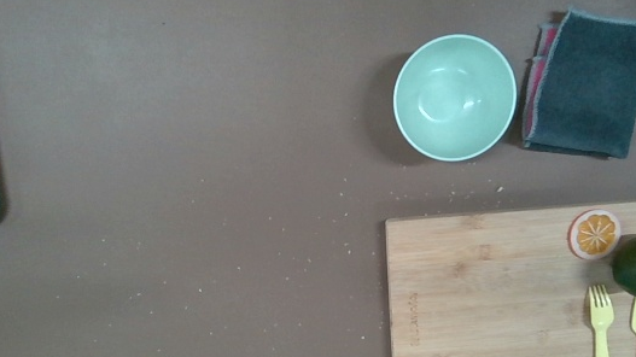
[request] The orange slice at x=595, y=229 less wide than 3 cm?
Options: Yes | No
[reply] No
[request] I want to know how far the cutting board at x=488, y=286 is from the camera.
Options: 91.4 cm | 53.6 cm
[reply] 53.6 cm
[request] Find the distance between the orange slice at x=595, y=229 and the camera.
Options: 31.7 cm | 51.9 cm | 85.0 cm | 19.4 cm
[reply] 51.9 cm
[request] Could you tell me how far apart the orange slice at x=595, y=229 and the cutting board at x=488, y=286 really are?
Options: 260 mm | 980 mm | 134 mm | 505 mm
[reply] 134 mm
